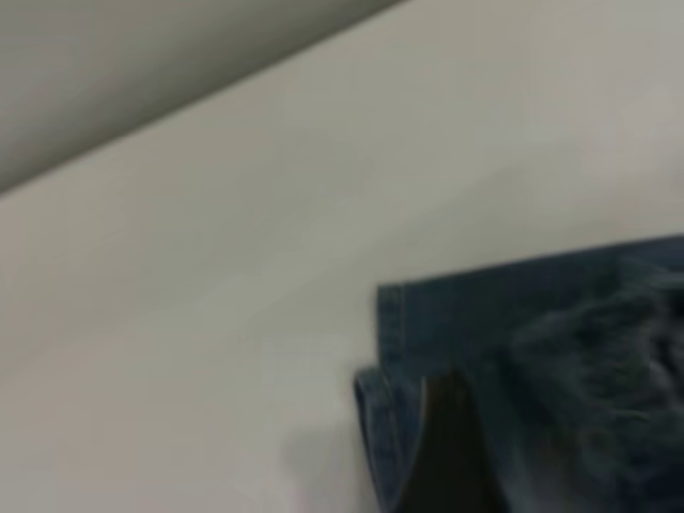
For the spot at pixel (374, 32) and the spot at pixel (2, 464), whose distance to the camera is larger?
the spot at pixel (374, 32)
How far is the spot at pixel (532, 56) from where the picture was taken? (in cm) Round it. Spell it out.
forty-six centimetres
Find the distance between the spot at pixel (641, 28) and the camera. (in cm) Round it. Spell it out.
forty-five centimetres
Distance, the spot at pixel (641, 28) to the spot at pixel (351, 63)? (in cm) Round it. Spell it out.
twenty centimetres
Depth reading at the spot at pixel (651, 64)? (in cm) Round it. Spell it out.
forty-four centimetres
Estimate, in the real 3D scene, the distance from the spot at pixel (532, 56) to the spot at pixel (374, 32). (in cm) Round it. Spell it out.
eleven centimetres
What's the distance from my viewpoint to the spot at pixel (351, 63)? (in cm) Round it. Spell it out.
forty-seven centimetres
The spot at pixel (77, 87) — depth? (in cm) Round it. Spell it out.
forty-eight centimetres
